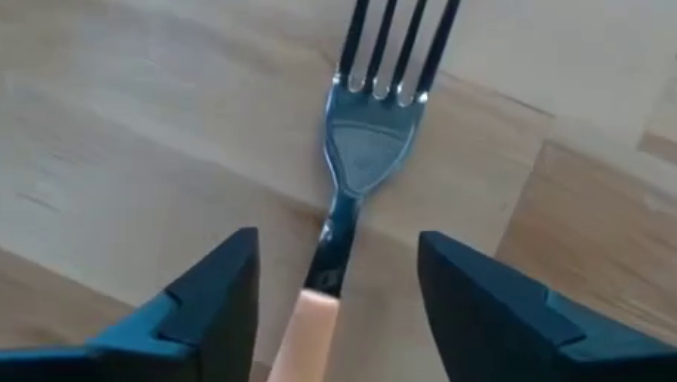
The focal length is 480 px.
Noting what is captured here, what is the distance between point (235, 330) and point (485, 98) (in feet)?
0.269

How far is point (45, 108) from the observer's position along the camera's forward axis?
122 millimetres

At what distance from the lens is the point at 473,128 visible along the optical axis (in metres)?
0.122

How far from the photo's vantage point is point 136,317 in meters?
0.064

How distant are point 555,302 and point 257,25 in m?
0.091

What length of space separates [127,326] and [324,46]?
0.083 meters

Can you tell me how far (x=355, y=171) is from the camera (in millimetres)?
122

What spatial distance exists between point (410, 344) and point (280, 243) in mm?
42

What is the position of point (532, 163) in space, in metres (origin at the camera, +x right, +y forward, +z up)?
(0.048, 0.123, 0.007)

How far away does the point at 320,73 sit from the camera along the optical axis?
121mm

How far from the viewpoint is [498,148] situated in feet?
0.401

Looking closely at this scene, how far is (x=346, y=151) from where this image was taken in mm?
122

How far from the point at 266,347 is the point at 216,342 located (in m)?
0.065

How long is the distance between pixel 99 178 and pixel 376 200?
0.240 ft

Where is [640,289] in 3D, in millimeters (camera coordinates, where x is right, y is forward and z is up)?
(75, 125, -24)

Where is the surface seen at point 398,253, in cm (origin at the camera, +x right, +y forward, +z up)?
(1.5, 12.5, -1.6)

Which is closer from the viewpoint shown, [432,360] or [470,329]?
[470,329]

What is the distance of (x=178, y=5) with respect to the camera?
0.119m

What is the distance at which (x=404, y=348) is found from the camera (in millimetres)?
127

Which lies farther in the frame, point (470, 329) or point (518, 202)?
point (518, 202)
